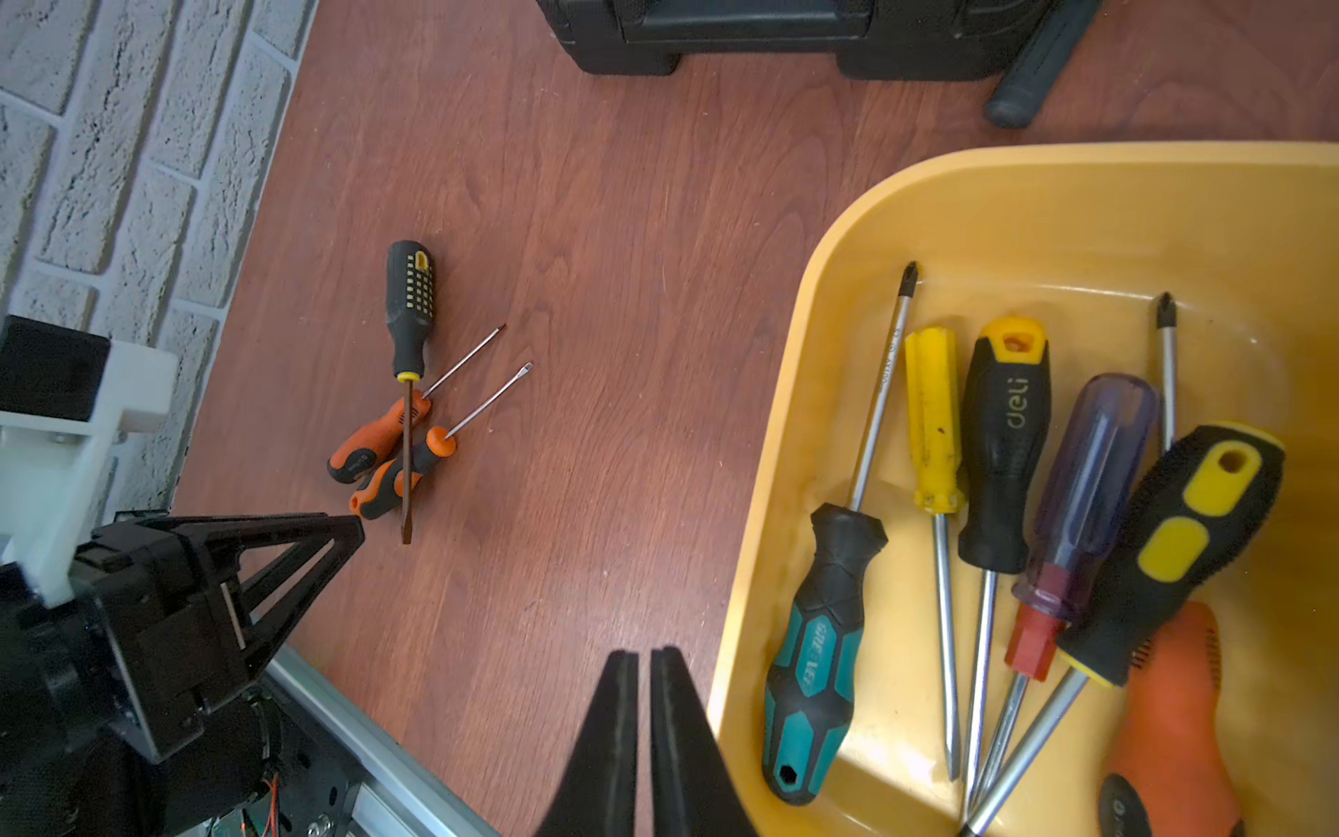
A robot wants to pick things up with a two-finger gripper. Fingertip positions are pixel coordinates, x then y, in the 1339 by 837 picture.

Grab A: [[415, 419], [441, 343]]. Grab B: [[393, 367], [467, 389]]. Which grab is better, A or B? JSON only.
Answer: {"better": "B", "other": "finger_hits_object"}

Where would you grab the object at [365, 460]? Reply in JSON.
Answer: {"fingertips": [[378, 530], [394, 388]]}

